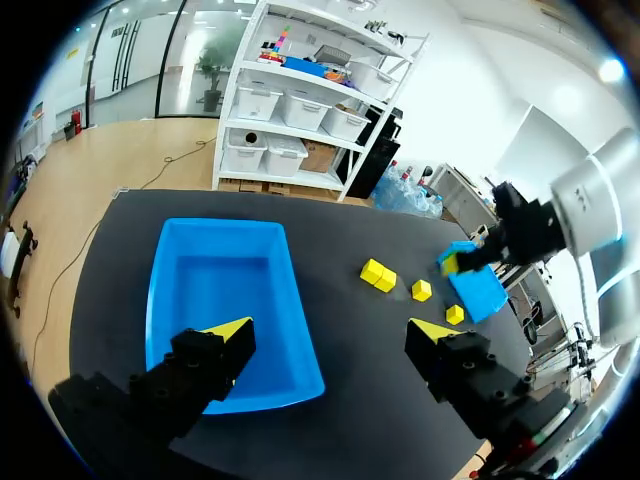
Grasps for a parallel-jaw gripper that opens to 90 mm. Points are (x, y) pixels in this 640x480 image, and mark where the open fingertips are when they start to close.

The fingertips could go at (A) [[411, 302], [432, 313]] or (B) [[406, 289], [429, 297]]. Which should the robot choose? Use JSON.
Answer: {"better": "B", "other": "misses"}

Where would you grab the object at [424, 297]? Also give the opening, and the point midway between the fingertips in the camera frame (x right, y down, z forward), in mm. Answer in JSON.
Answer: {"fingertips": [[408, 291], [428, 300]], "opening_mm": 61, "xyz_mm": [187, 108, 405]}

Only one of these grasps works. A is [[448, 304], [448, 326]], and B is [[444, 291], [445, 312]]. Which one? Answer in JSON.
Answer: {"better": "A", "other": "finger_hits_object"}

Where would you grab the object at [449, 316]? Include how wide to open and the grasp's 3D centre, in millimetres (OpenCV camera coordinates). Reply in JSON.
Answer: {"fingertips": [[446, 306], [455, 328]], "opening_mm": 58, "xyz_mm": [274, 165, 400]}

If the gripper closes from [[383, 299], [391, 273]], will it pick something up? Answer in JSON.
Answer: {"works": true}

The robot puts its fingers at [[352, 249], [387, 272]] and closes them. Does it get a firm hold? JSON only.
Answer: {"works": false, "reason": "misses"}

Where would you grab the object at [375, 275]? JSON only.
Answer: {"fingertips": [[359, 265], [392, 293]]}

